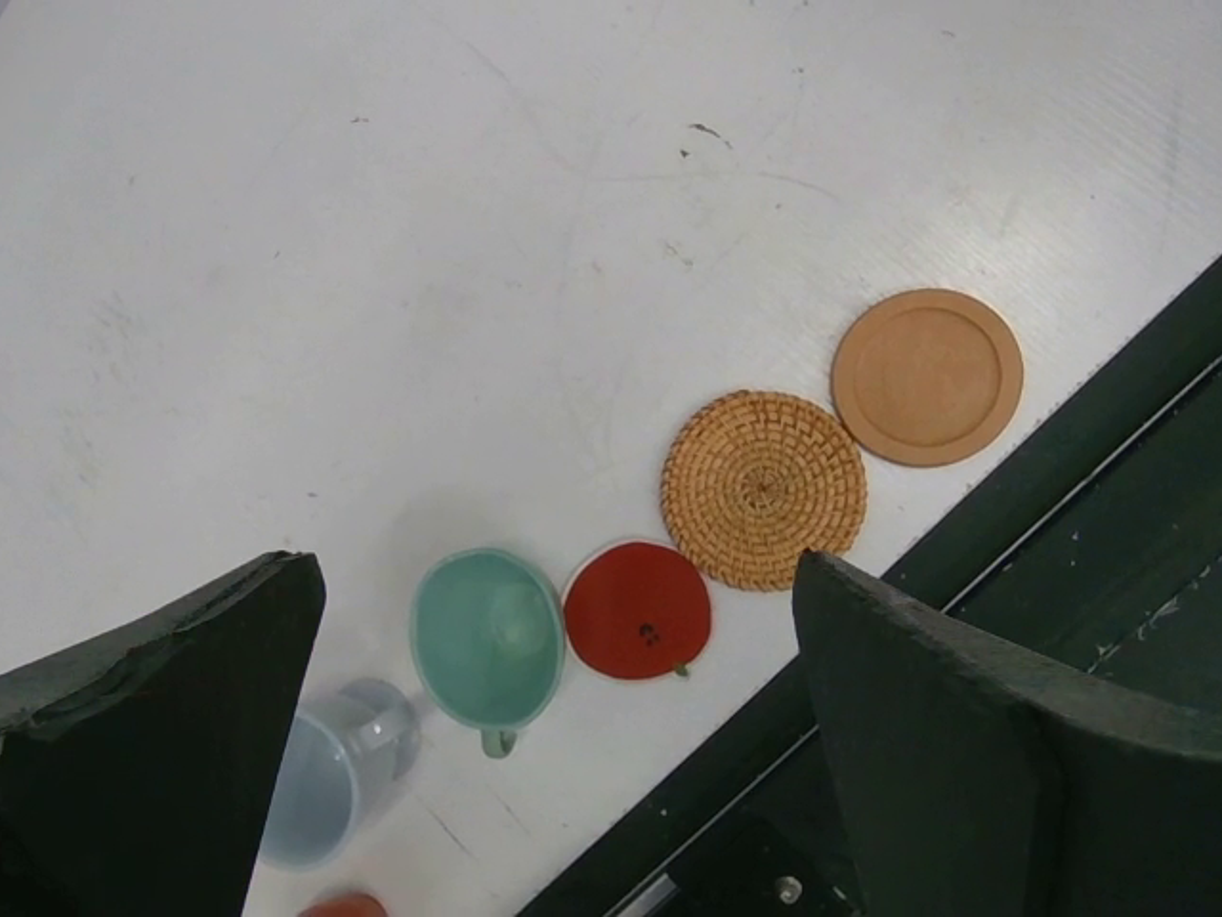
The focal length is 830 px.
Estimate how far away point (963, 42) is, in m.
0.416
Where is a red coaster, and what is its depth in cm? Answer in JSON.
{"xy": [634, 597], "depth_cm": 47.1}
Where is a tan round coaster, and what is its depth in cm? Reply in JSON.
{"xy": [764, 491], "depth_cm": 44.4}
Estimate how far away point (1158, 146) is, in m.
0.392
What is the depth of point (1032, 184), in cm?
40.8
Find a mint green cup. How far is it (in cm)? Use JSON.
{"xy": [489, 625], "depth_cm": 48.8}
